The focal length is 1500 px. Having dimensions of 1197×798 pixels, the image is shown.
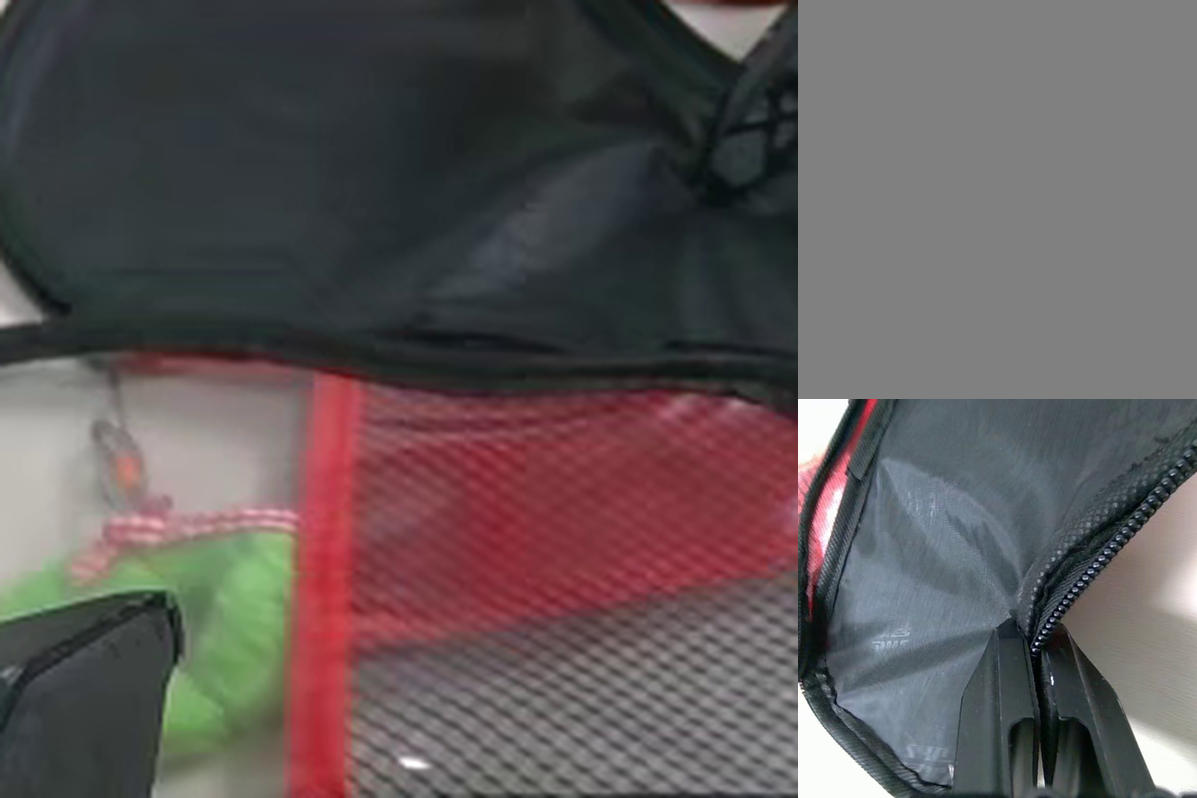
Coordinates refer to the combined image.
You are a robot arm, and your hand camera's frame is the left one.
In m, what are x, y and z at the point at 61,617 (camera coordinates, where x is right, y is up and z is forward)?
(-0.021, -0.014, 0.096)

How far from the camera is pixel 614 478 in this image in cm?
29.1

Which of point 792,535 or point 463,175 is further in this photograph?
point 463,175

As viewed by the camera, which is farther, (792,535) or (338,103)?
(338,103)

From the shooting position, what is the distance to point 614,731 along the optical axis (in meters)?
0.25

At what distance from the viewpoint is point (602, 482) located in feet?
0.96

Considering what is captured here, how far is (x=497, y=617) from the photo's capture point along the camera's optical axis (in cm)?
27.4

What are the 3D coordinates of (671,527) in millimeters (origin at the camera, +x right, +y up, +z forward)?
(52, -25, 283)

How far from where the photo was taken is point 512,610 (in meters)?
0.28

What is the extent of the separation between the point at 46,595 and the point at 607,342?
0.13 m

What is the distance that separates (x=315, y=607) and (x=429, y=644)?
0.02 m

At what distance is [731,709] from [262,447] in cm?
11.6

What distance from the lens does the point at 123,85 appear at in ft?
1.34

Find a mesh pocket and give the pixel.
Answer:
(587,602)

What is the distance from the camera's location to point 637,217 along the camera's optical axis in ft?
1.21

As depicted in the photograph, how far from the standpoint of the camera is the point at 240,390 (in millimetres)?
333

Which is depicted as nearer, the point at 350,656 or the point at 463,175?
the point at 350,656
